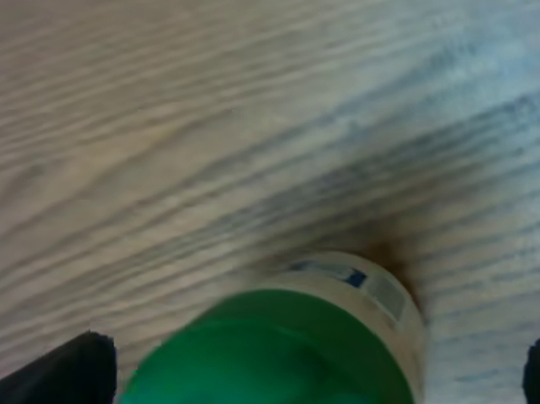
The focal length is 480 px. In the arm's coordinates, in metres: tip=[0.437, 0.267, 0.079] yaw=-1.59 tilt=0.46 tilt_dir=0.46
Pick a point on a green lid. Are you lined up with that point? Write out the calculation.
Green lid: pixel (275, 372)
Spot straight below the gripper: (321, 360)
Gap right in the image ≈ -0.007 m
Gap up in the image ≈ 0.000 m
Image right, in the arm's axes = (cos(yaw), sin(yaw)) = (cos(-1.59), sin(-1.59)) = (-0.019, -1.000)
Image up, in the arm's axes = (-sin(yaw), cos(yaw)) = (1.000, -0.019)
Move = gap right × image right + gap up × image up = -0.007 × (-0.019, -1.000) + 0.000 × (1.000, -0.019) = (0.000, 0.007) m
New position = tip + move = (0.437, 0.267) + (0.000, 0.007) = (0.437, 0.274) m
Distance to move = √(0.000² + 0.007²) = 0.007 m
Lined up (within 0.02 m)? 0.007 < 0.02, so yes
